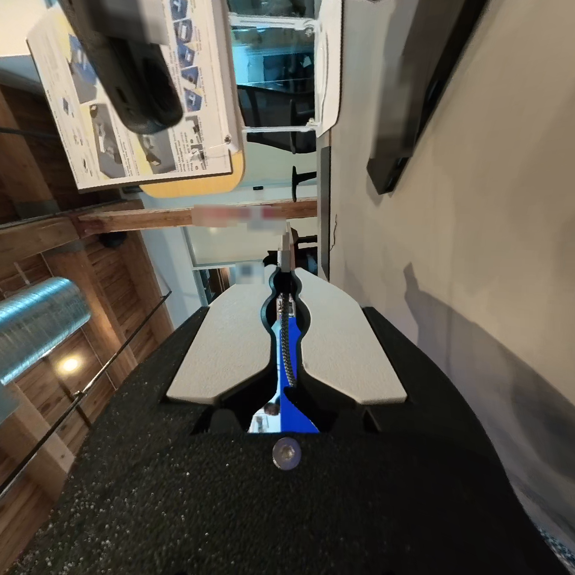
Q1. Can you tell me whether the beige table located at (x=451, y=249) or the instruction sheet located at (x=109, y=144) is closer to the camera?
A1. I'd say the beige table.

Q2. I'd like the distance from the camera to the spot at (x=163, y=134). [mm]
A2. 428 mm or so.

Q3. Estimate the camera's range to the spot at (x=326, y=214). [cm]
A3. Close to 48.7 cm.

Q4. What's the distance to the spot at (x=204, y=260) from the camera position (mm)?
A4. 4165 mm or so.

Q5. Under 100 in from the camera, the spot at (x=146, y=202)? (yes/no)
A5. no

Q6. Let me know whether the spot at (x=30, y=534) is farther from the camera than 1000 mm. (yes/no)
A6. yes

